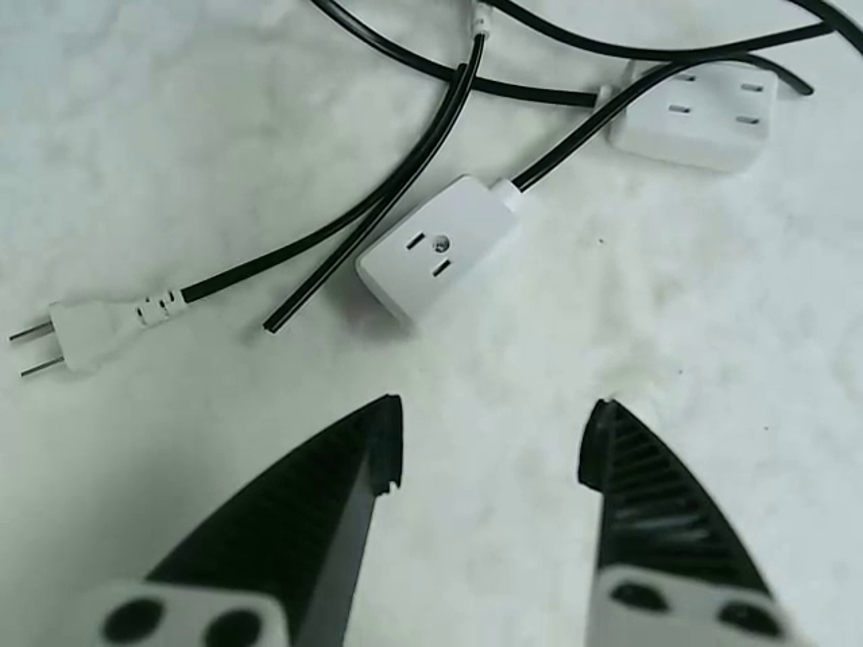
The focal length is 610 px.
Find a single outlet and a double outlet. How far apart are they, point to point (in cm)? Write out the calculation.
Single outlet: pixel (438, 245), depth ~ 18.7 cm
Double outlet: pixel (701, 111), depth ~ 19.7 cm
Gap in the image plane ~ 9.6 cm
Depth gap = 19.7 - 18.7 = 1.0 cm
Distance = sqrt(gap in the image plane**2 + depth gap**2) = sqrt(9.6**2 + 1.0**2) = 9.7 cm
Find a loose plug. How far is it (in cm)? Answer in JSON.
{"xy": [81, 336], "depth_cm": 19.3}
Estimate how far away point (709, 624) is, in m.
0.072
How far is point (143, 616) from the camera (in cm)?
7.1
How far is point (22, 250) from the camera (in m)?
0.204
